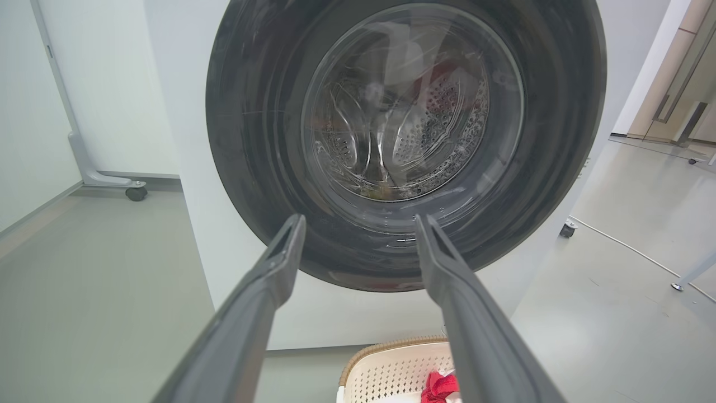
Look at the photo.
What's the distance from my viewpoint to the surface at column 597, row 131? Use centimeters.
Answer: 37.9 centimeters, roughly.
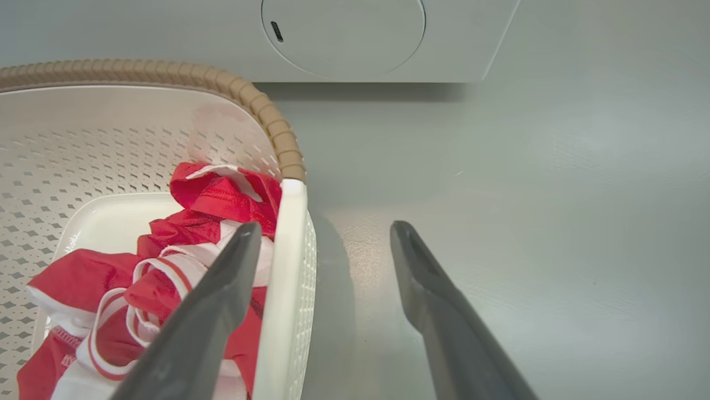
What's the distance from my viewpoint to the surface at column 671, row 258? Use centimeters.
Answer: 25.2 centimeters, roughly.
